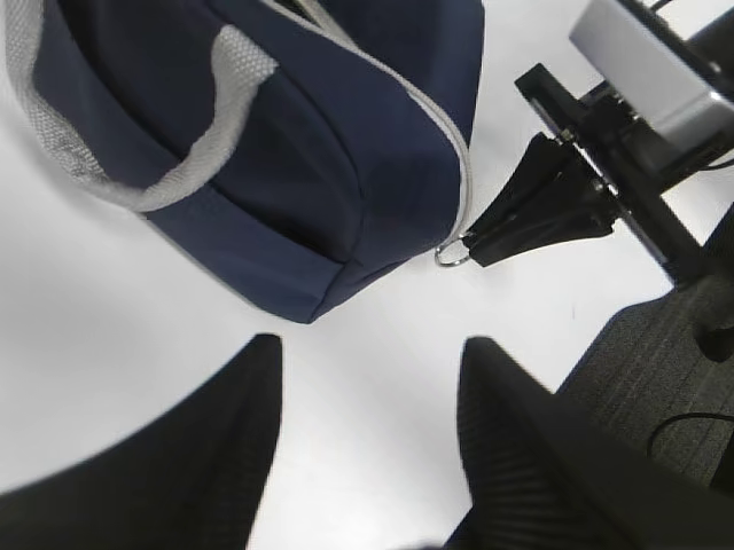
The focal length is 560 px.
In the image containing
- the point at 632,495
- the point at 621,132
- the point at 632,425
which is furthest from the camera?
the point at 632,425

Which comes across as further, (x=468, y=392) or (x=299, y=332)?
(x=299, y=332)

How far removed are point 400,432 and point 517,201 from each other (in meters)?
0.165

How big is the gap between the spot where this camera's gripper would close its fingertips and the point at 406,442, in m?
0.246

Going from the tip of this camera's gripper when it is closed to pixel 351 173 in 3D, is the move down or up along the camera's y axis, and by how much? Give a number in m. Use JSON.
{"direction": "up", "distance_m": 0.060}

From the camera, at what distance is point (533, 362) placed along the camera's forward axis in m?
0.382

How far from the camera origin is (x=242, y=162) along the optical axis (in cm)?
22.1

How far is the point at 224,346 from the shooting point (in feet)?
1.145

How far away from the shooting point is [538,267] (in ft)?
1.316

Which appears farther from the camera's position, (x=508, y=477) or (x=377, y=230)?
(x=377, y=230)

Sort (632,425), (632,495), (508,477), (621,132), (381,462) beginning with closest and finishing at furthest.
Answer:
(632,495)
(508,477)
(621,132)
(381,462)
(632,425)

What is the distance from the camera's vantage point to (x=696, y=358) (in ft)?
3.745

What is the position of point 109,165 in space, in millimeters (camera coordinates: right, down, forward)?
(-126, -44, 277)

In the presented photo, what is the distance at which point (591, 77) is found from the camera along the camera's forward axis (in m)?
0.458

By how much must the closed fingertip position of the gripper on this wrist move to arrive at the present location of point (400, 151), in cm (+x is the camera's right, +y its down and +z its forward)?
(1.0, -6.8, 7.7)

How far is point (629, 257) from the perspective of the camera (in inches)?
16.46

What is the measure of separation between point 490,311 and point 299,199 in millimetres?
204

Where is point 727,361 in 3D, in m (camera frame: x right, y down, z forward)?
(0.729, 0.213, 1.151)

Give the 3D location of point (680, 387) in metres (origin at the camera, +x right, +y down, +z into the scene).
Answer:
(0.617, 0.260, 1.121)

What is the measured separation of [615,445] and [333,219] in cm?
15.7

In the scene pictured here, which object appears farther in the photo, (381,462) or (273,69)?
(381,462)

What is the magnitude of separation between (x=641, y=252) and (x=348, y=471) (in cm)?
26.5

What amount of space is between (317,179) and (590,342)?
0.892ft

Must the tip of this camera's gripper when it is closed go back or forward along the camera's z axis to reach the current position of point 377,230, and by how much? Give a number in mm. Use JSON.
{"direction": "forward", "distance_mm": 98}

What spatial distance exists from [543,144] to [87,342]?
10.90 inches

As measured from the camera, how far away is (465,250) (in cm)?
39.2

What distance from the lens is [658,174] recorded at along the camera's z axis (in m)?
0.237
